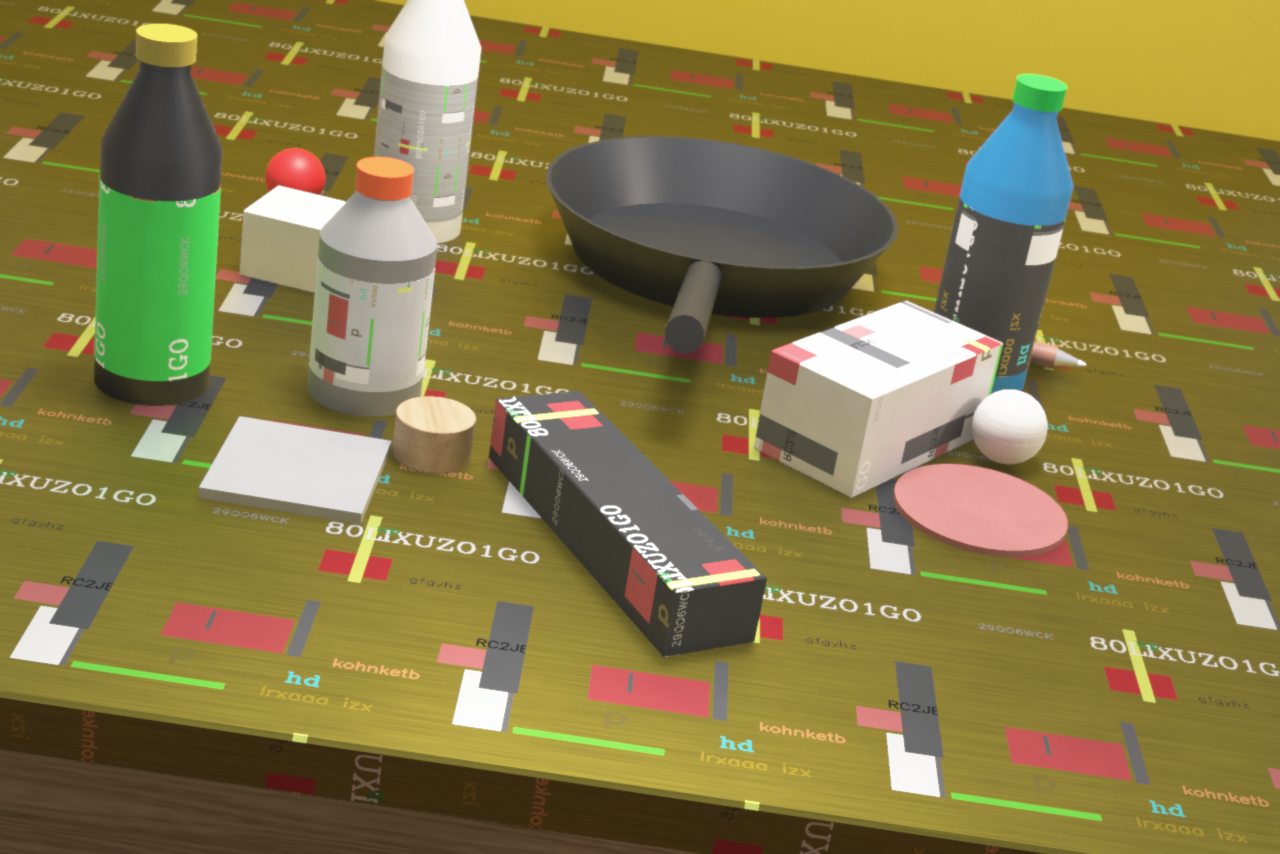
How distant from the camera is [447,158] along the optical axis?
4.438 ft

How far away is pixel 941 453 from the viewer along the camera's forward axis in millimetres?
1198

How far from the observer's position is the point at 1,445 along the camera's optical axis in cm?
105.4

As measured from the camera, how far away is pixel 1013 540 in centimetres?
111.1

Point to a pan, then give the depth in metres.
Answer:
[717, 224], 1.474 metres

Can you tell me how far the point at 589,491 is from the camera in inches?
40.24

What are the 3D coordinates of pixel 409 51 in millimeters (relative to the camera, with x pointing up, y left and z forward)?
(238, 146, 1318)

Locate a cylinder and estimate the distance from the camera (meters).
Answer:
(433, 434), 1.082 meters

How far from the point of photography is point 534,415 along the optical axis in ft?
3.57

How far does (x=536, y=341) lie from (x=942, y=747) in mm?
431

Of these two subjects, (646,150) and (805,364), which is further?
(646,150)

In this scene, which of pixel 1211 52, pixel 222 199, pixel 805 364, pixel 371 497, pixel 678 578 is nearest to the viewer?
pixel 678 578

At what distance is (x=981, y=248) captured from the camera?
1.24m

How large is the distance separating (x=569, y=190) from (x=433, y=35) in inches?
6.43

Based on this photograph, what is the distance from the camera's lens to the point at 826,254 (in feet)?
4.76

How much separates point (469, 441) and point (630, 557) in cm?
15.3

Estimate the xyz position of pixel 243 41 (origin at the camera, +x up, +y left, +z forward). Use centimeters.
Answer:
(31.7, 32.6, 170.9)

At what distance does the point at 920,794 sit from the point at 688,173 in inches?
27.62

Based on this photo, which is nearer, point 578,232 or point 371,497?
point 371,497
